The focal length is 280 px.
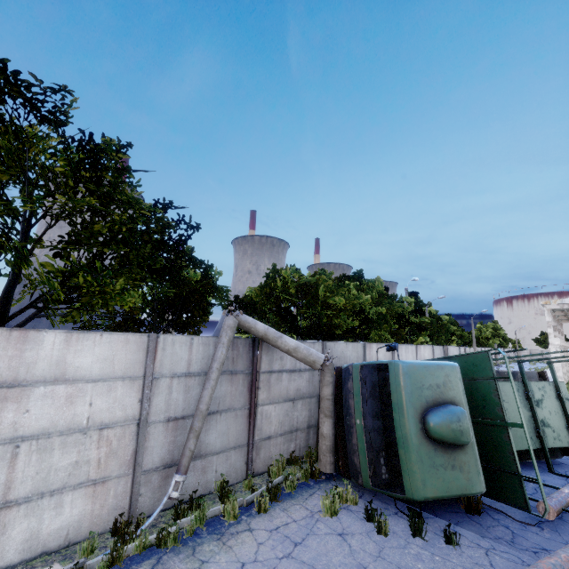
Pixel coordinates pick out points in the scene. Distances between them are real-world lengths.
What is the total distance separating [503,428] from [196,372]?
729 centimetres

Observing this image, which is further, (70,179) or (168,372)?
(70,179)

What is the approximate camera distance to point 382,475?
6766mm

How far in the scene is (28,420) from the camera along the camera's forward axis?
4895 millimetres

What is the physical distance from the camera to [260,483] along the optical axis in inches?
296

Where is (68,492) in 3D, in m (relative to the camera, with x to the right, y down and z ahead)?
(-3.88, 3.74, 5.11)

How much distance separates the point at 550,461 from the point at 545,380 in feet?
9.43

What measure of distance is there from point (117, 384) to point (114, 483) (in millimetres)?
1867

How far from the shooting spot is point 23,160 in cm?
686

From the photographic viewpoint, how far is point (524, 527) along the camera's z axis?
6.04 m

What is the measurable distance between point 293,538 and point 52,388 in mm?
5305

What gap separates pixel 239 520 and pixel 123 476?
2544 mm

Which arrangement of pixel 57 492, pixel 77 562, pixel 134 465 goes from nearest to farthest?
pixel 77 562, pixel 57 492, pixel 134 465

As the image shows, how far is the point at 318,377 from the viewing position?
988 cm

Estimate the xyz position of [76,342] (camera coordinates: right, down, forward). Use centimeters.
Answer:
(-402, 113, 552)

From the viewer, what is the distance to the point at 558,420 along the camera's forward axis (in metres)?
9.57

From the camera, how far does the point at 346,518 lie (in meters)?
6.12

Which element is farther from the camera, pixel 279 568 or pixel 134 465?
pixel 134 465

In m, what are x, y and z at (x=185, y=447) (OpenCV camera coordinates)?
(-2.17, 3.57, 6.23)

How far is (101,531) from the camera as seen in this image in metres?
5.36

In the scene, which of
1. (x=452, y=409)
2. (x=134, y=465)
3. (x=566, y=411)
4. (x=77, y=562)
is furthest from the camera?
(x=566, y=411)

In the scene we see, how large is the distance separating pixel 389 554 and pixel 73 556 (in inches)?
214
